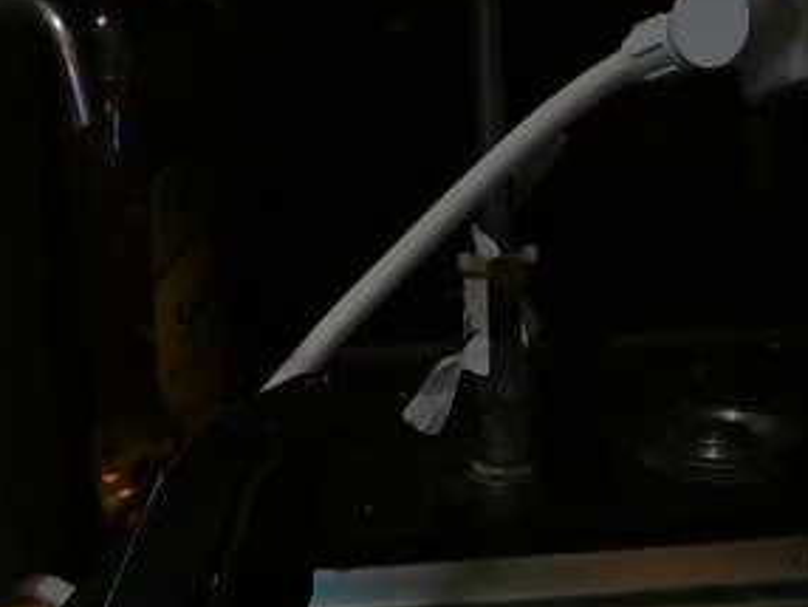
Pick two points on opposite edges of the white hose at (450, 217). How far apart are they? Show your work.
Physical span ~ 17.1 cm
Edges: (266, 383), (632, 55)
Span in pixels = sqrt((632 - 266)**2 + (383 - 55)**2) = 491 px
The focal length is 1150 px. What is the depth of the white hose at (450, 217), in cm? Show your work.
Distance = focal length * physical span / span in pixels = 1150 * 17.1 / 491 = 40.1 cm
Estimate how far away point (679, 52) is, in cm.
35.1
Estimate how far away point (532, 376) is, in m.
0.493
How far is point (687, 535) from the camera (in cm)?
50.5
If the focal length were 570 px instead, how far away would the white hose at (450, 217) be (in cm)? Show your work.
Distance = focal length * physical span / span in pixels = 570 * 17.1 / 491 = 19.9 cm
